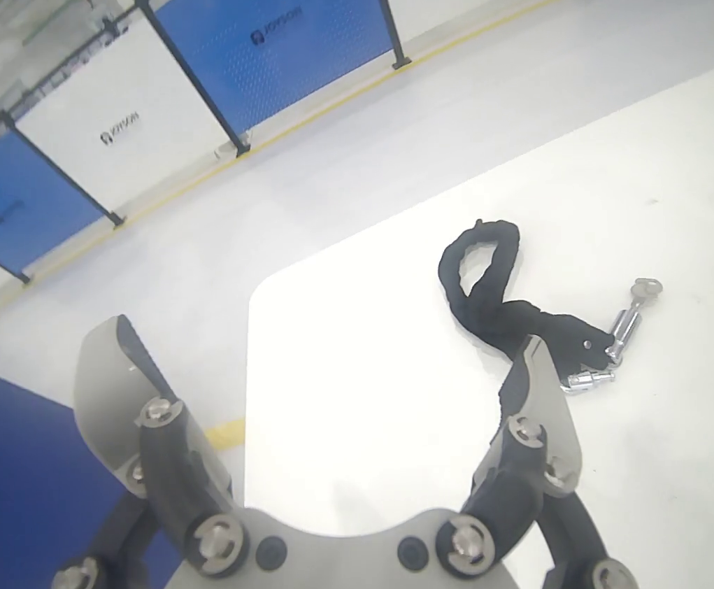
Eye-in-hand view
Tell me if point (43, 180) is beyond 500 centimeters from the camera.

No.

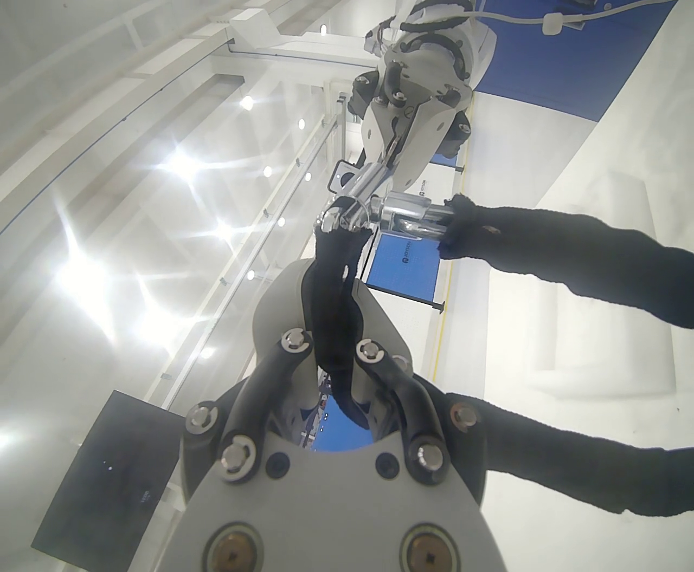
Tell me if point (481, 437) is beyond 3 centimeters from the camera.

Yes.

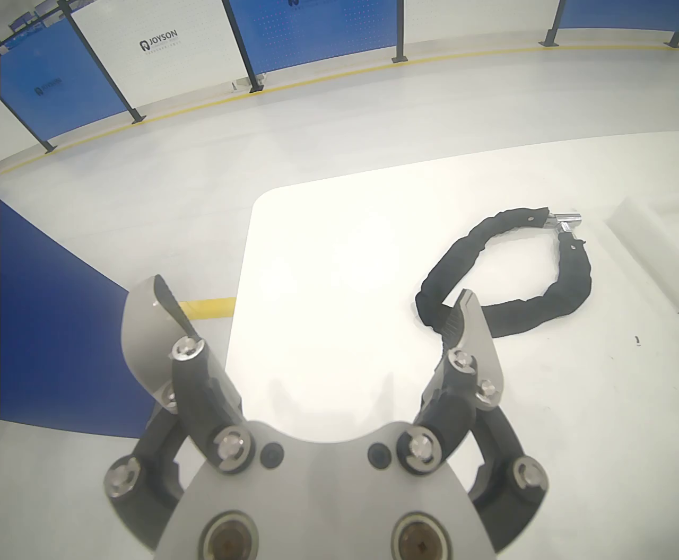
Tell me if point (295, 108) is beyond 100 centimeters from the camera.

Yes.

